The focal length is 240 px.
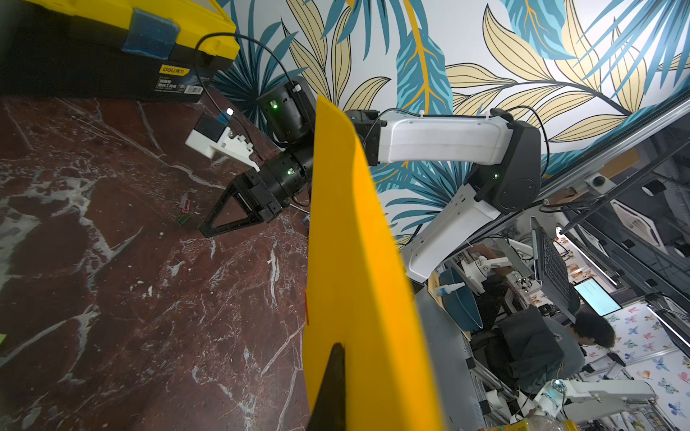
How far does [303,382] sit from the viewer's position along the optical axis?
1.183ft

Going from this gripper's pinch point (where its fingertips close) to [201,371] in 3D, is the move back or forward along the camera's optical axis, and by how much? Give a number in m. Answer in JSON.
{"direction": "back", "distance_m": 0.018}

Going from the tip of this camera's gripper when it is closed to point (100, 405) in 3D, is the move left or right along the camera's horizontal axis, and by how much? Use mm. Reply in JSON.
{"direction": "left", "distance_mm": 215}

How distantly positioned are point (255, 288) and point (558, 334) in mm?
2771

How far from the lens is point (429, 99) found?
63.6 cm

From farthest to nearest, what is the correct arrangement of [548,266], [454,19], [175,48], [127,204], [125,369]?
[548,266] → [454,19] → [175,48] → [127,204] → [125,369]

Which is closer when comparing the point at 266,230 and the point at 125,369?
the point at 125,369

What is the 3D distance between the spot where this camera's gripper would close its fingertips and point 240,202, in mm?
285

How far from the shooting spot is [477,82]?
0.606 m

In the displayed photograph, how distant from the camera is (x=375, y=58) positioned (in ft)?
1.979

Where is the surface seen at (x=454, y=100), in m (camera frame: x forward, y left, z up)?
(0.630, -0.288, 0.280)

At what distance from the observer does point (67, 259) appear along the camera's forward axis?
0.249 meters

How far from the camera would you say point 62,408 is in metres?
0.198

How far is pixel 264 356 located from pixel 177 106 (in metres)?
0.481

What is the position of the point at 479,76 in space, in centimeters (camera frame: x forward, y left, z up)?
(60.0, -33.6, 32.1)

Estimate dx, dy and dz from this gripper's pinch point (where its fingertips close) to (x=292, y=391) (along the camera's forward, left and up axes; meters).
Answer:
(0.246, 0.073, -0.184)

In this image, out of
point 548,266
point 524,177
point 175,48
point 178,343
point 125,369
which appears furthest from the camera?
point 548,266

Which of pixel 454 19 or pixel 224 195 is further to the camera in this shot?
pixel 454 19

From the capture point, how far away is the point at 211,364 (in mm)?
83

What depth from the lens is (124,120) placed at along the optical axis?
0.386m

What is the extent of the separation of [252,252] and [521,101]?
72.7 cm

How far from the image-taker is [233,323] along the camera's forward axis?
33.5 cm

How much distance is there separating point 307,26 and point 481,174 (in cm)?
52.0

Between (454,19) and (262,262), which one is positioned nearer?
(262,262)

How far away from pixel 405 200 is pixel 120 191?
68.8cm

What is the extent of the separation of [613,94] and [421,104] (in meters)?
0.457

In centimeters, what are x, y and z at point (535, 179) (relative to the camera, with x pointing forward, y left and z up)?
(35.2, -27.8, 4.7)
